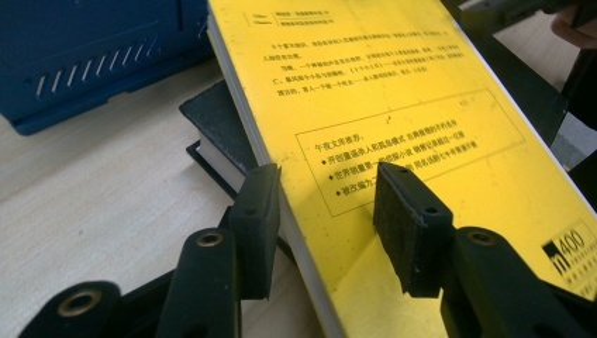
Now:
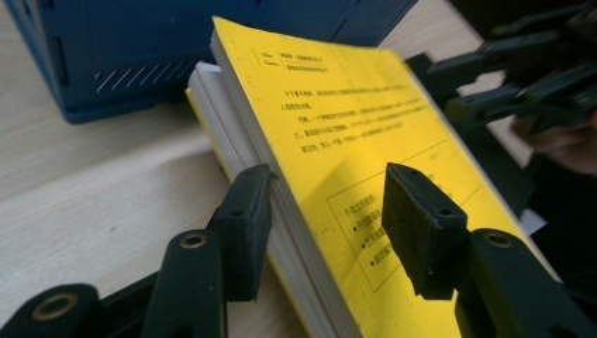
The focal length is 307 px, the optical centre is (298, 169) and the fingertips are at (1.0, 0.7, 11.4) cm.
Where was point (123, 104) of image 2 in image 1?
[72, 106]
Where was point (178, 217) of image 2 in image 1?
[146, 210]
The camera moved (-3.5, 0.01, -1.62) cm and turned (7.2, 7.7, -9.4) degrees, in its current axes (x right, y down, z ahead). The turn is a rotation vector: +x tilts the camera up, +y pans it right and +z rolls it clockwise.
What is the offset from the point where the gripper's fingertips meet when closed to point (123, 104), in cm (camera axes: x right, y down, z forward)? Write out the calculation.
In image 1: (72, 106)
Lens distortion: small
With the camera's turn undone = (72, 106) rotated by (-7.2, -7.7, 9.4) degrees = (21, 98)
Shift in x = 21 − 123 = -102 px
Pixels from centre = 21 − 298 = -277 px
Depth = (focal length × move right − pixels from centre × move ahead) / shift = (307 × (-3.5) − (-277) × (-1.62)) / (-102) = (-1074.5 − 448.74) / (-102) = -1523.24 / (-102) = 14.9 cm
Right of the camera = (x − centre x) × depth / focal length = (123 − 298) × 14.9 / 307 = -8.5 cm
Down from the camera = (y − centre y) × depth / focal length = (104 − 169) × 14.9 / 307 = -3.2 cm
Offset = (right, down, depth) − fingertips = (-8.5, -3.2, 14.9) − (1.0, 0.7, 11.4) = (-9.5, -3.9, 3.5) cm
Between the fingers? no
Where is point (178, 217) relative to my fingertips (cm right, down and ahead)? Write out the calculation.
In image 1: (146, 210)
Lens distortion: small
With the camera's turn undone = (146, 210) rotated by (-7.2, -7.7, 9.4) degrees = (78, 223)
Shift in x = 78 − 178 = -100 px
Pixels from centre = 78 − 298 = -220 px
Depth = (focal length × move right − pixels from centre × move ahead) / shift = (307 × (-3.5) − (-220) × (-1.62)) / (-100) = (-1074.5 − 356.4) / (-100) = -1430.9 / (-100) = 14.3 cm
Right of the camera = (x − centre x) × depth / focal length = (178 − 298) × 14.3 / 307 = -5.6 cm
Down from the camera = (y − centre y) × depth / focal length = (217 − 169) × 14.3 / 307 = 2.2 cm
Offset = (right, down, depth) − fingertips = (-5.6, 2.2, 14.3) − (1.0, 0.7, 11.4) = (-6.6, 1.5, 2.9) cm
Between the fingers? no
